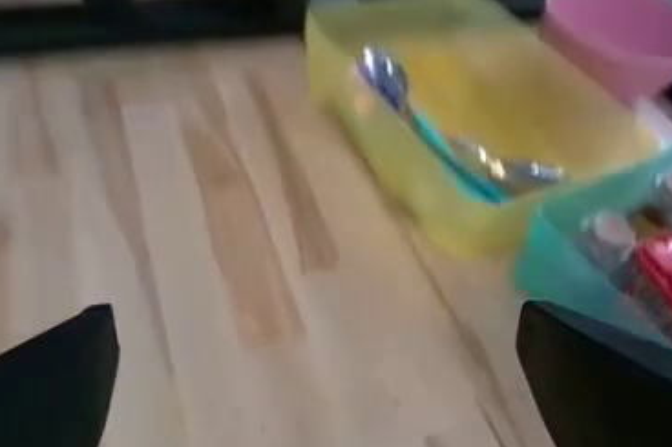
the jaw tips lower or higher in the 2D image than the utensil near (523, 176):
Lower
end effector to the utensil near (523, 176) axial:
370 millimetres
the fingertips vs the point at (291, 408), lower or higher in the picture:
Higher
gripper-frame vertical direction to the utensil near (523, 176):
Down
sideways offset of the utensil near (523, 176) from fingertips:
Right: 186 millimetres
